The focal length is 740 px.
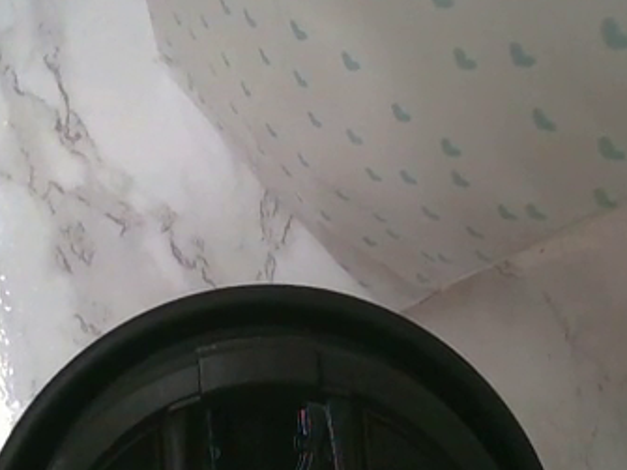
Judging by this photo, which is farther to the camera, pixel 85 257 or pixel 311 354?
pixel 85 257

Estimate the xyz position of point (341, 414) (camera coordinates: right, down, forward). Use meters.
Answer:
(0.004, 0.024, 0.099)

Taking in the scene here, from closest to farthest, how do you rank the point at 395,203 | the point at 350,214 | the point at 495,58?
the point at 495,58, the point at 395,203, the point at 350,214

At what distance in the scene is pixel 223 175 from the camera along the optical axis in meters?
0.233

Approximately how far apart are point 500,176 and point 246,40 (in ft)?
0.190

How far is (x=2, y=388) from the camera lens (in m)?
0.211

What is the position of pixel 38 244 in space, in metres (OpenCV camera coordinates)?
(-0.084, 0.003, 0.222)

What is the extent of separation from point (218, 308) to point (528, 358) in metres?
0.147

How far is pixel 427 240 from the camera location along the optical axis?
0.480 ft

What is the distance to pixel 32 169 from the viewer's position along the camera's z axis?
8.93 inches

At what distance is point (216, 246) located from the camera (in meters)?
0.227

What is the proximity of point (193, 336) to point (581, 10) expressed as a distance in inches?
2.57

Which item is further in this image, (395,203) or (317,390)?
(395,203)

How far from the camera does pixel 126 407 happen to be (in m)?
0.097

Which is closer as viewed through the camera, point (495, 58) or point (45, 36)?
point (495, 58)

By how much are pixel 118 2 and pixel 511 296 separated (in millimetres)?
157

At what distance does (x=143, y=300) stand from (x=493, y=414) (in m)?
0.138

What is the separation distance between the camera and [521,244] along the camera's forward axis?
0.395 feet

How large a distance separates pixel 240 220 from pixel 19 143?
0.241ft

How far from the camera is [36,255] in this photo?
8.69 inches

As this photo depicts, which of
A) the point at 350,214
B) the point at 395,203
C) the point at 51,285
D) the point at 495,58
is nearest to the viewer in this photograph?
the point at 495,58

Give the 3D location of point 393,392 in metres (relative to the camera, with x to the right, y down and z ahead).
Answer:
(0.011, 0.022, 0.100)

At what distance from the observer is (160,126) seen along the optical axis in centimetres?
23.4
